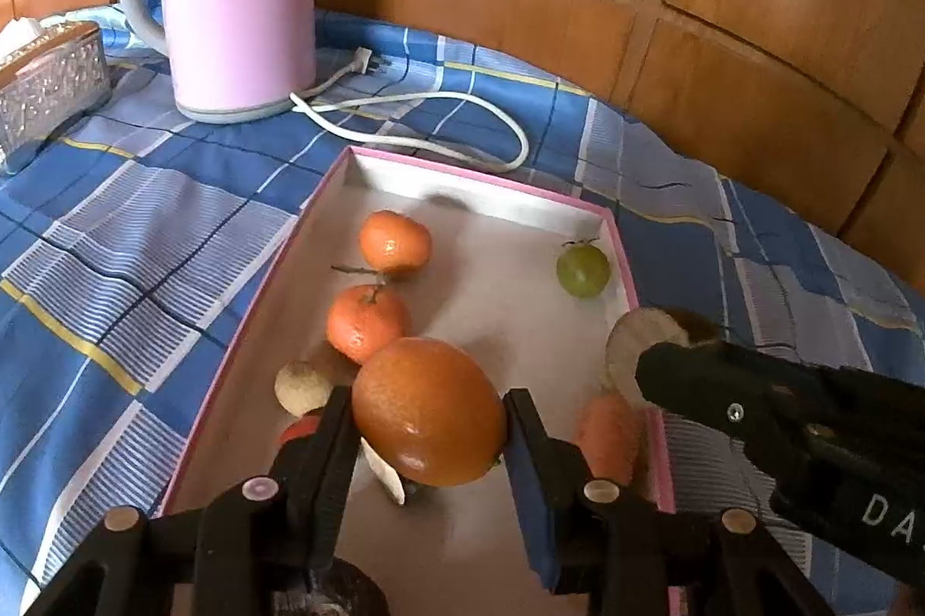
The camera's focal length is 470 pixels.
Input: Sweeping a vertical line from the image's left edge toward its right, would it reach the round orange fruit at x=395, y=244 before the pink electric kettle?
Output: No
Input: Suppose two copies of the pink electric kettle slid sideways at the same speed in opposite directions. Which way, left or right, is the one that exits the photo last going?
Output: Right
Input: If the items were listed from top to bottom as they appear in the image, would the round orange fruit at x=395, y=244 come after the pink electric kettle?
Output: Yes
